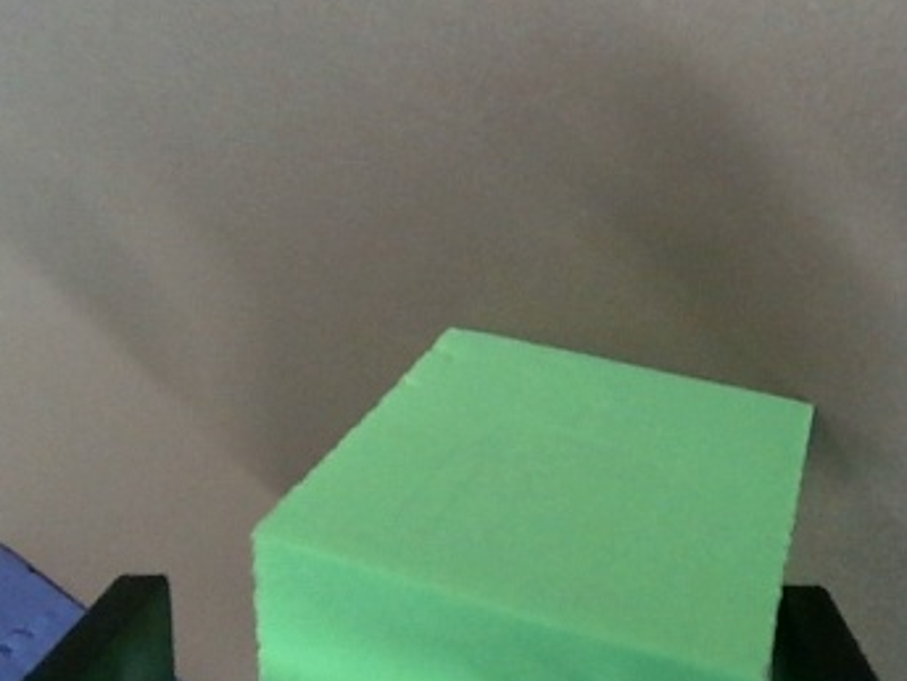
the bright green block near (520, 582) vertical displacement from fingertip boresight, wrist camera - up 29 mm
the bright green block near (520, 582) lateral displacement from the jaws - right 8 mm
